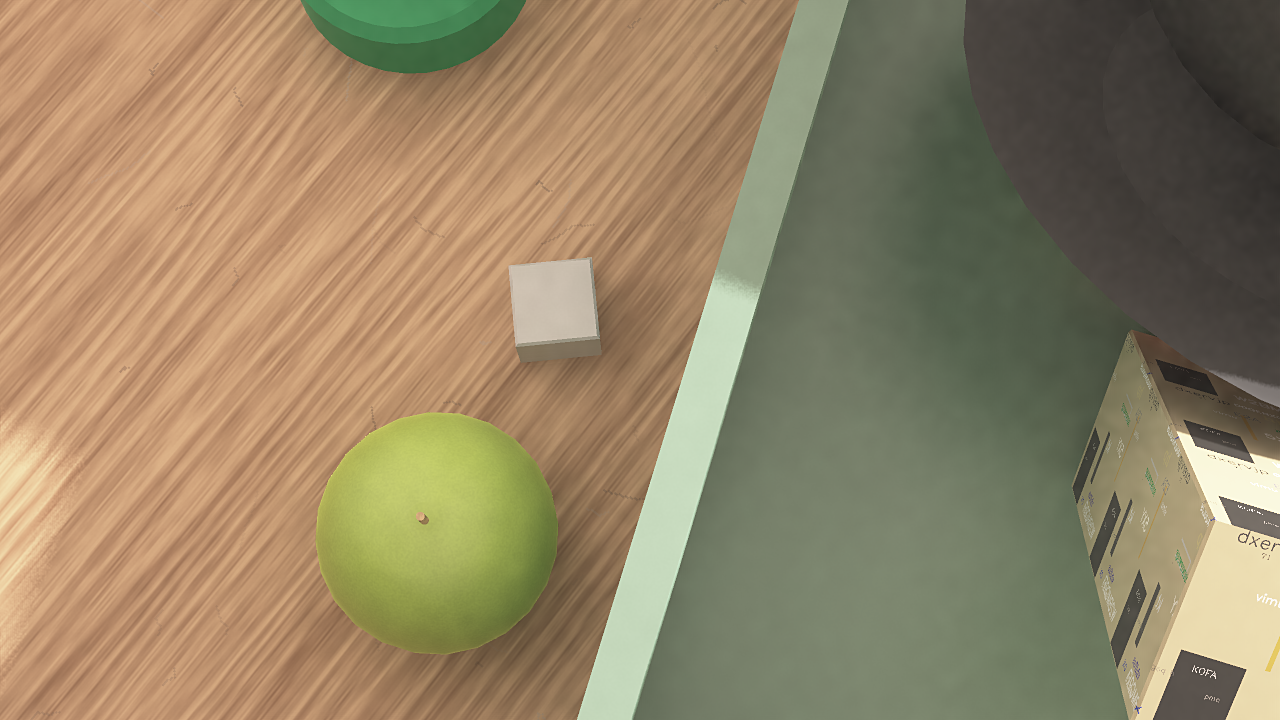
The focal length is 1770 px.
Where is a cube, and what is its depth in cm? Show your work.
Position in the image: (554, 310)
Edge pixels: (549, 261), (559, 358)
Size in pixels = √((559 - 549)² + (358 - 261)²) = 98 px
True size ≈ 3.2 cm
Depth = focal length × true size / size in pixels = 1770 × 3.2 / 98 = 57.8 cm
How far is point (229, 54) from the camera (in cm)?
60.9
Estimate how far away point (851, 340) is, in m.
0.585
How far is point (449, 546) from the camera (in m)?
0.508
